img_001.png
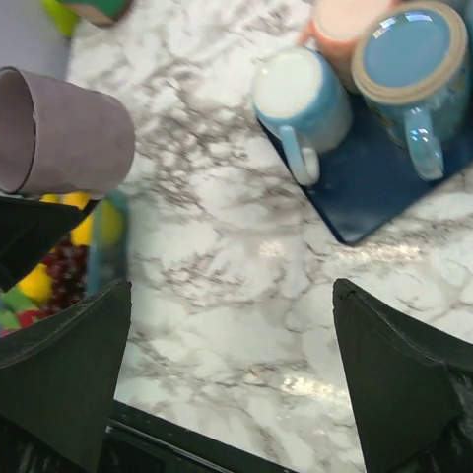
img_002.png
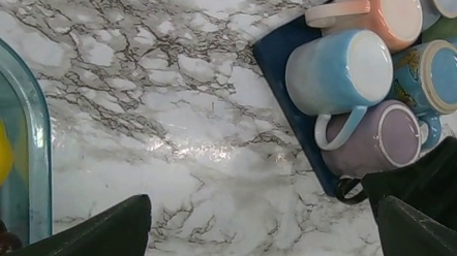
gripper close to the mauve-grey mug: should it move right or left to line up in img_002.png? Right.
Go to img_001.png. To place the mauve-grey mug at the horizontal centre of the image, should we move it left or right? Right.
